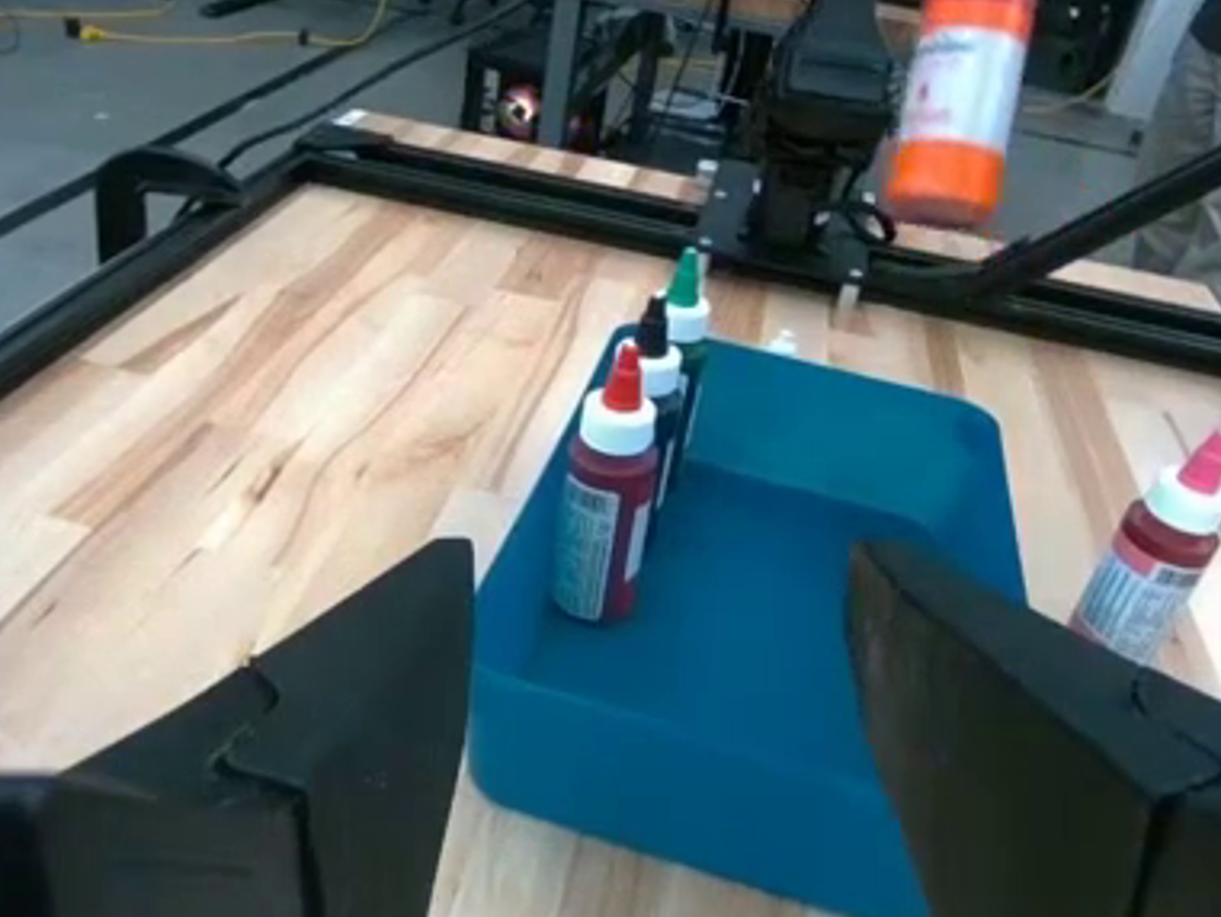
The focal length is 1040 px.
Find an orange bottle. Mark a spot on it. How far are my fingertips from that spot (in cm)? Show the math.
Where the fingertips would meet: pixel (670, 588), depth ≈ 11.0 cm
Orange bottle: pixel (940, 190), depth ≈ 33.1 cm
Forward = object depth − fingertip depth = 33.1 − 11.0 = 22.1 cm
Right of the fingertips ≈ 10.7 cm
Down from the fingertips ≈ -8.8 cm
Total distance = √(forward² + right² + down²) = √(22.1² + 10.7² + (-8.8)²) = 26.1 cm
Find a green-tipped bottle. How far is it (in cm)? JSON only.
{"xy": [684, 290], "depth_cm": 46.8}
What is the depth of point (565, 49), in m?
2.012
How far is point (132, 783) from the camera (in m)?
0.059
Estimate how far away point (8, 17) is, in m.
3.732
